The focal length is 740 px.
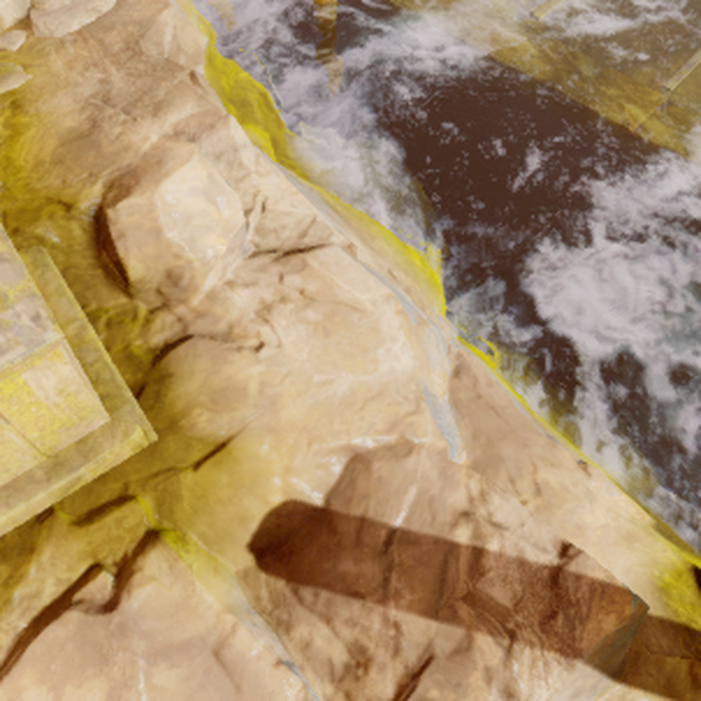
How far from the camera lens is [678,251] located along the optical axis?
7208mm

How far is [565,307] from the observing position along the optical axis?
695 cm

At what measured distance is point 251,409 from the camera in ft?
13.3

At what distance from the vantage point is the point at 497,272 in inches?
282

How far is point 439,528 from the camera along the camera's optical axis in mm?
3893

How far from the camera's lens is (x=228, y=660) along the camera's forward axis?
3518 mm

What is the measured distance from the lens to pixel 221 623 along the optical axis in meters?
3.58

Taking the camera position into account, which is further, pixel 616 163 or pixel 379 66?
pixel 379 66

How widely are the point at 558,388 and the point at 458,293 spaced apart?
121 cm

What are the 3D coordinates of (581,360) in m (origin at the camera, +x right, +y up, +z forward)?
(2.00, -0.08, 6.68)

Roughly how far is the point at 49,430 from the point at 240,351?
116 cm

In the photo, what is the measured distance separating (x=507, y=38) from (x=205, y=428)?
553 cm

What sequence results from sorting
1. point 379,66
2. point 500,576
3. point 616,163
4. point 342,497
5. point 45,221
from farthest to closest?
point 379,66, point 616,163, point 45,221, point 342,497, point 500,576

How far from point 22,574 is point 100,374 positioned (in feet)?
3.51

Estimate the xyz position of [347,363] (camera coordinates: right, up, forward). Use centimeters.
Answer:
(-4, -7, 436)

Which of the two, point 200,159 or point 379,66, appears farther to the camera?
point 379,66

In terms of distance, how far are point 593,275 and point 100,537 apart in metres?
5.16

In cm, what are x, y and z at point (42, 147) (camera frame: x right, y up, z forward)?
(-211, 139, 488)

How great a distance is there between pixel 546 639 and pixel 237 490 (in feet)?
5.43

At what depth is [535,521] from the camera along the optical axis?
3958mm

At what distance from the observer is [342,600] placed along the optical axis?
3.78m

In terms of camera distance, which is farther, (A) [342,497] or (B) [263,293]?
(B) [263,293]

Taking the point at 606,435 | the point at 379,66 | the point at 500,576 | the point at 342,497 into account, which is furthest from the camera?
the point at 379,66
